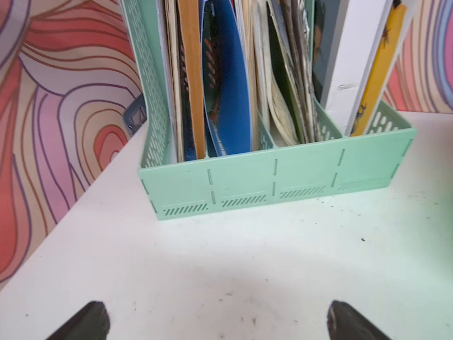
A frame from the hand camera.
how far till the fingertips are even with the basket near (332,166)
Measure in meters. Tell me briefly.

Still 0.204 m.

Can you confirm the basket near (332,166) lies to the right of the end effector? (Y/N)

Y

